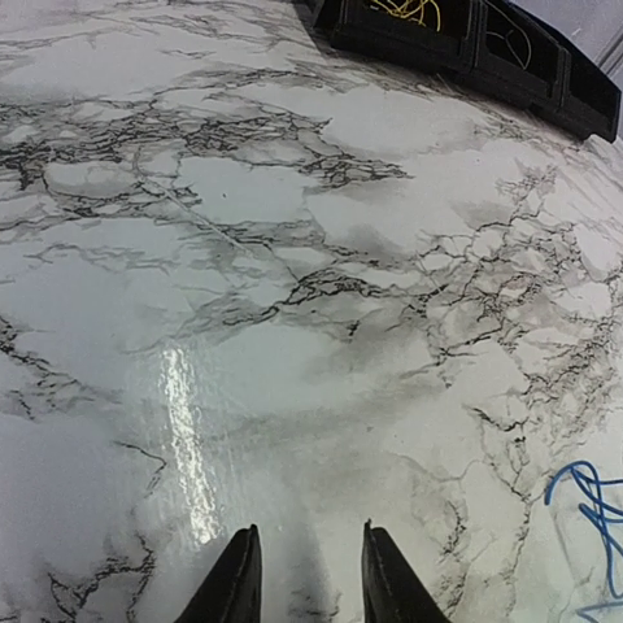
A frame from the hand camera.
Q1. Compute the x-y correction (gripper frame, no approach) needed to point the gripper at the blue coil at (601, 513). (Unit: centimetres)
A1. right by 13.4cm, then down by 6.0cm

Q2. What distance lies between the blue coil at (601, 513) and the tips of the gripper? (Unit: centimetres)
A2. approx 15.3cm

